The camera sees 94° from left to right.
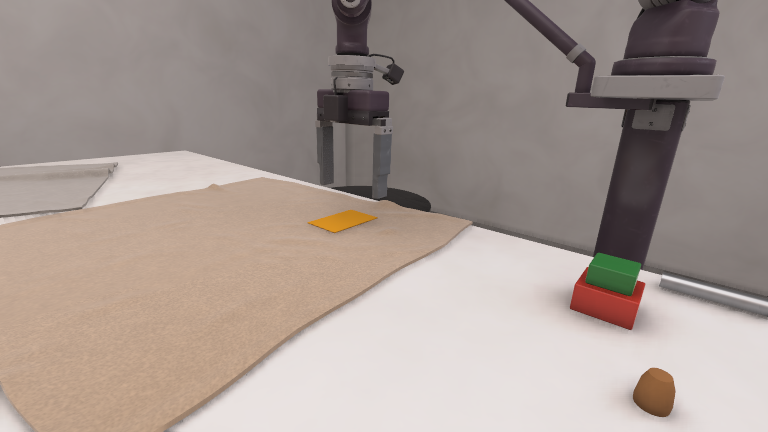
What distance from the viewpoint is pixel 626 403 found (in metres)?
0.258

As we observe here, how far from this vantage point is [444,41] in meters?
2.728

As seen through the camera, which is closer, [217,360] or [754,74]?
[217,360]

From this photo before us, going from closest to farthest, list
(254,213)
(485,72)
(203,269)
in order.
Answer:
(203,269) → (254,213) → (485,72)

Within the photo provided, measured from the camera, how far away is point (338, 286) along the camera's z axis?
396 millimetres

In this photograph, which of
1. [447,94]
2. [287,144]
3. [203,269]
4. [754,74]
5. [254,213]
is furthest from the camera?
[287,144]

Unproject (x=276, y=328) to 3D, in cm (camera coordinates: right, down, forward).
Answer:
(-9.6, 10.0, 32.1)

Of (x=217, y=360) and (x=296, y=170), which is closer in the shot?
(x=217, y=360)

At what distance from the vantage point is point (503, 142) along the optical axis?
2.612 metres

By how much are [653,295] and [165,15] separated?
2.749 meters

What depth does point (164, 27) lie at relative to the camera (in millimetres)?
2200

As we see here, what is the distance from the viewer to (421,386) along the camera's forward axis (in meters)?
0.267

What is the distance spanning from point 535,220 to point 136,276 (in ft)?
8.460

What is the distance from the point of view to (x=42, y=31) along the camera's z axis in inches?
71.17

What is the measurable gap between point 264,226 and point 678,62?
0.639 meters

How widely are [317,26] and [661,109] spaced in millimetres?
2971

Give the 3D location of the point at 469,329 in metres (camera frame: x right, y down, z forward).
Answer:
(0.080, 0.106, 0.335)

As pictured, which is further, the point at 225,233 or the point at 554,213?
the point at 554,213

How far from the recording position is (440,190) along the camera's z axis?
3049 millimetres

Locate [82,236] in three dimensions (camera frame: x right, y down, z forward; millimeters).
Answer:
(-424, 29, 507)

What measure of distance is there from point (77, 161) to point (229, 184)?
58.8 cm

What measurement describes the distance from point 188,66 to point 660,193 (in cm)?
262.4

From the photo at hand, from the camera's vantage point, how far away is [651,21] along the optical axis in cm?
53.0
